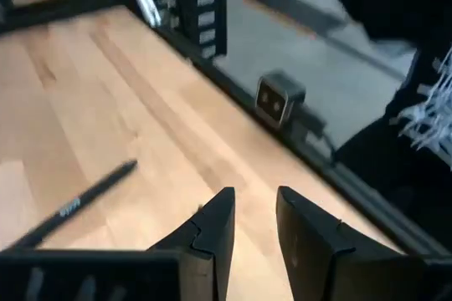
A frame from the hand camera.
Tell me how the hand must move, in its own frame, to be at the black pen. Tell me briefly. You'd move 17.4 cm to the left, 8.6 cm down and 8.6 cm forward.
